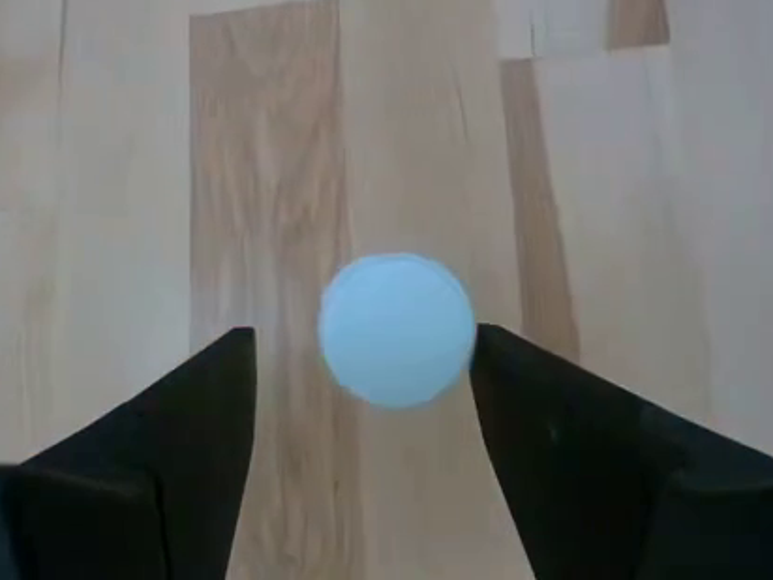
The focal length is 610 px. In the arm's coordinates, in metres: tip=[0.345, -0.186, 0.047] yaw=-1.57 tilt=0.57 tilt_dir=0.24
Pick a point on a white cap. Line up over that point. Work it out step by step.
White cap: at (398, 329)
Going straight down, the gripper lands at: (370, 355)
Error right in the image ≈ 0.006 m
Error up in the image ≈ 0.004 m
Image right, in the arm's axes = (cos(yaw), sin(yaw)) = (cos(-1.57), sin(-1.57)) = (0.001, -1.000)
Image up, in the arm's axes = (-sin(yaw), cos(yaw)) = (1.000, 0.001)
Move = error right × image right + error up × image up = 0.006 × (0.001, -1.000) + 0.004 × (1.000, 0.001) = (0.004, -0.006) m
Goal = tip + move = (0.345, -0.186) + (0.004, -0.006) = (0.349, -0.192) m
Distance to move = √(0.004² + (-0.006)²) = 0.007 m
Already lined up (within 0.02 m)? 0.007 < 0.02, so yes
